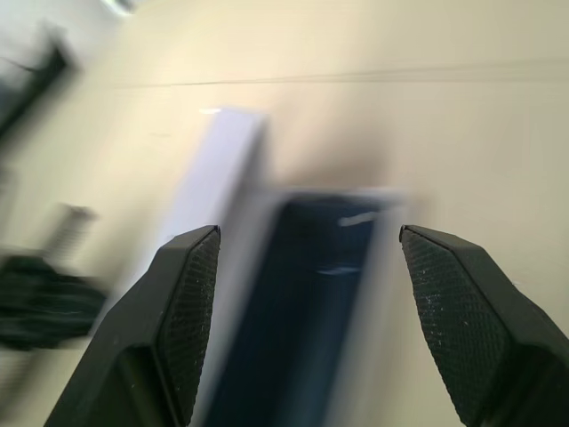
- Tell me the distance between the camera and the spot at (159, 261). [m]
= 0.072
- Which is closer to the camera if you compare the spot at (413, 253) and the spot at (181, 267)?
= spot at (181, 267)
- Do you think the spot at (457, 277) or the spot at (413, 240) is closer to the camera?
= spot at (457, 277)
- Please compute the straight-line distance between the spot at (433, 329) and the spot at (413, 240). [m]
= 0.025
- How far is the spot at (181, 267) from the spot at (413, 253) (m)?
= 0.063
